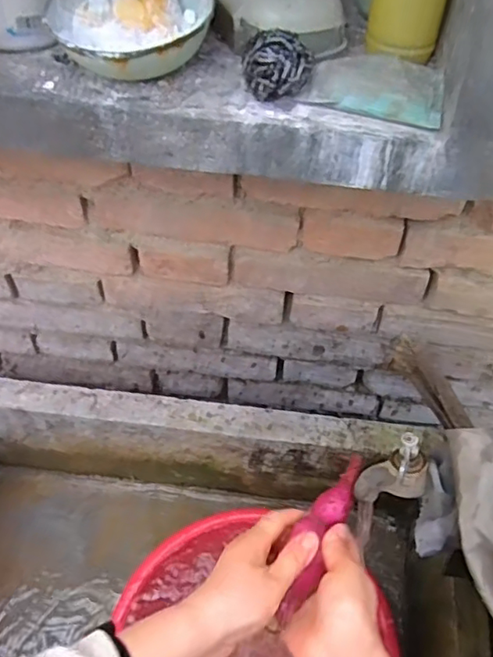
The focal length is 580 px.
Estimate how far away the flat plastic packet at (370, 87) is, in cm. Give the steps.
Edges: (313, 72), (443, 100)
Physical span ≈ 10.4 cm
Span in pixels = √((443 - 313)² + (100 - 72)²) = 133 px
Depth = focal length · physical span / span in pixels = 580 · 10.4 / 133 = 45.4 cm
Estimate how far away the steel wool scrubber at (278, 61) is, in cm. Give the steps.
Edges: (272, 29), (272, 101)
Physical span ≈ 5.5 cm
Span in pixels = 101 - 29 = 72 px
Depth = focal length · physical span / span in pixels = 580 · 5.5 / 72 = 44.3 cm
